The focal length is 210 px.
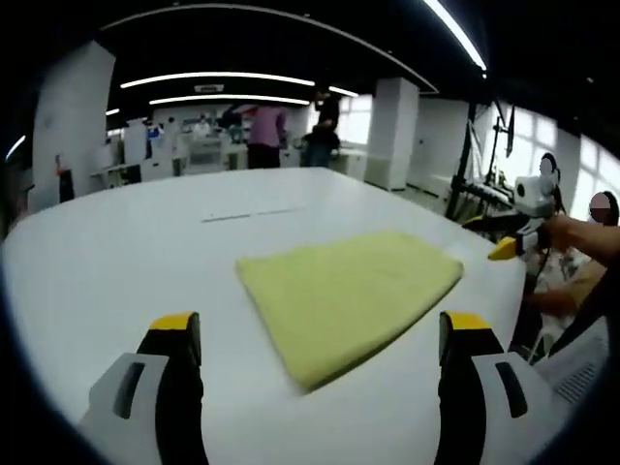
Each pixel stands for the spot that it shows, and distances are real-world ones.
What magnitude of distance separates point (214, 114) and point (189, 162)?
4.286m

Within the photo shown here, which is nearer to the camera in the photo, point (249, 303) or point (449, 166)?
point (249, 303)

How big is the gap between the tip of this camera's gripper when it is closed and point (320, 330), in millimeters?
107

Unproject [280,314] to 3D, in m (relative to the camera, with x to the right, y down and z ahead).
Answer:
(-0.045, 0.099, 0.222)

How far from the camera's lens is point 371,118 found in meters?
4.207

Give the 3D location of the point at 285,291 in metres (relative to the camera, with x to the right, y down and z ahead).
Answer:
(-0.044, 0.082, 0.261)

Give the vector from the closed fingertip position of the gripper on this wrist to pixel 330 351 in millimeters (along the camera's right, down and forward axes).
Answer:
(15, 76, 62)

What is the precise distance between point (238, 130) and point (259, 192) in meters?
5.367

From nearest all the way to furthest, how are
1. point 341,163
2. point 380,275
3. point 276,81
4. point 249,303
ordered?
point 249,303 → point 380,275 → point 341,163 → point 276,81

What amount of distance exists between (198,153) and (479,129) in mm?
4921

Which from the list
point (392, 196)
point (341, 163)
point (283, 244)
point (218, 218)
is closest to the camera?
point (283, 244)

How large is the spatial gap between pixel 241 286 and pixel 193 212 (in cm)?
33.4

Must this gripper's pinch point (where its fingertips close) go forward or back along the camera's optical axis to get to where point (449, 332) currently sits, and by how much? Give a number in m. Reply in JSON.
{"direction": "back", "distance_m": 0.053}

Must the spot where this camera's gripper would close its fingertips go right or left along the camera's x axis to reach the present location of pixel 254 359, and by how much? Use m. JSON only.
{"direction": "left", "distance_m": 0.062}

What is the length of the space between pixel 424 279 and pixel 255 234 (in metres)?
0.337

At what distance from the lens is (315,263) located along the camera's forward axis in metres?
0.324

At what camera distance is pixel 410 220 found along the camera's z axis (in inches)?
22.99

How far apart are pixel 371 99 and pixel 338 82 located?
0.995 m

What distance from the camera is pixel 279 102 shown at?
206.82 inches

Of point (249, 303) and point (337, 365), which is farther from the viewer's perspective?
point (249, 303)

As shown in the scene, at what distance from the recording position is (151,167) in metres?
1.610

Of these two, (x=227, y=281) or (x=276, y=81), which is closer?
(x=227, y=281)

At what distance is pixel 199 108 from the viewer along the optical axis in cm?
434.2

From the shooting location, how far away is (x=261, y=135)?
1.958 metres

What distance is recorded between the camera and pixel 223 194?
635 mm

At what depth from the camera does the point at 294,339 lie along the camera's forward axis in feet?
0.632

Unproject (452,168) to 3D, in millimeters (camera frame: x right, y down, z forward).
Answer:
(2971, -1351, 3733)
